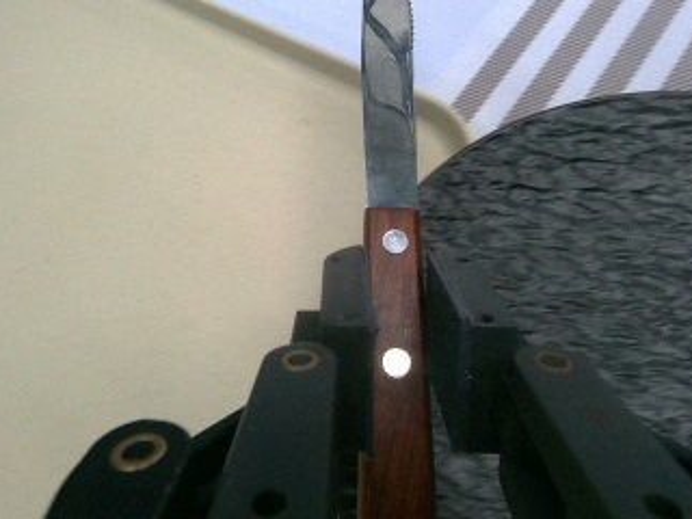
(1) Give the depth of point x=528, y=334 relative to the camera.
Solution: Maybe 0.15 metres.
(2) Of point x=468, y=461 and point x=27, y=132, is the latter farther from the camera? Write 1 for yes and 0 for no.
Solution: 1
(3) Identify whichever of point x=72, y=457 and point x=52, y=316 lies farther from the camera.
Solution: Probably point x=52, y=316.
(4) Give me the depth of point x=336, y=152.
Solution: Estimated at 0.20 metres.
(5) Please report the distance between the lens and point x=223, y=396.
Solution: 0.17 metres.
